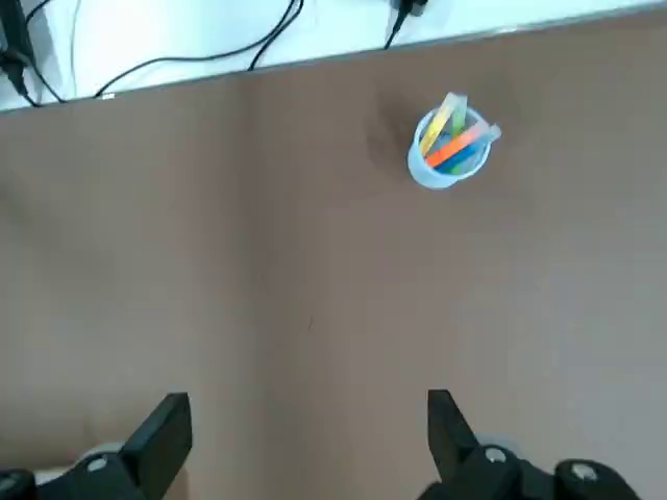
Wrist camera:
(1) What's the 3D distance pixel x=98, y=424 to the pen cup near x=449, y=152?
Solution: 64.6 cm.
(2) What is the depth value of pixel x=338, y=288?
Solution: 58.6 cm.
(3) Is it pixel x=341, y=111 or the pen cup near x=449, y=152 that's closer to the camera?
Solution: The pen cup near x=449, y=152.
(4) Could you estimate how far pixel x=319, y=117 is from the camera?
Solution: 58.6 cm.
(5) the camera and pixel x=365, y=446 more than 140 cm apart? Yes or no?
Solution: No.
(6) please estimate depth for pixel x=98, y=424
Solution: 61.1 cm.
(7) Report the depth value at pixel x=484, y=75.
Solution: 57.1 cm.
